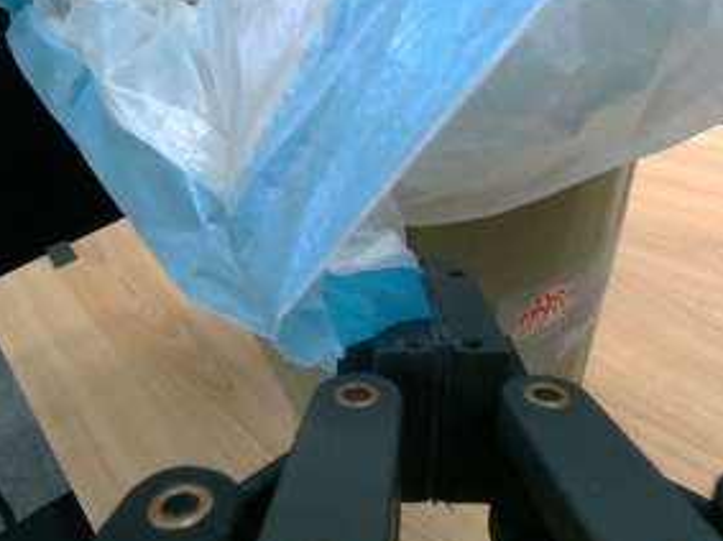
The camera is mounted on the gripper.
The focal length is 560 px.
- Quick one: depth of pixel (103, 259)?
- 505mm
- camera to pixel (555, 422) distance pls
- 65mm
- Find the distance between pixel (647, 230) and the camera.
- 403mm
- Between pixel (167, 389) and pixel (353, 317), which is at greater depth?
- pixel (167, 389)
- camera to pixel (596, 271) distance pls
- 208mm
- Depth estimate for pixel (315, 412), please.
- 68mm
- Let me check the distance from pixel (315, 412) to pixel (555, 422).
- 28mm
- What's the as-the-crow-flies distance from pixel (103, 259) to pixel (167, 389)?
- 206mm
